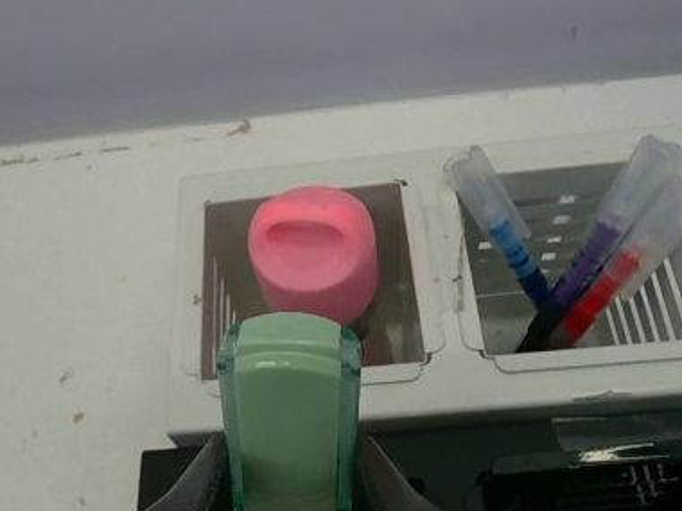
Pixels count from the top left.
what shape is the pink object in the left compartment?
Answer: roughly cylindrical
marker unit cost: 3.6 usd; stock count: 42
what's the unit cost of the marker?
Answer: 3.6 usd
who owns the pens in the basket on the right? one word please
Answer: unknown
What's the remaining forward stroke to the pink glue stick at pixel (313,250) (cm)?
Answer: 8.7 centimetres
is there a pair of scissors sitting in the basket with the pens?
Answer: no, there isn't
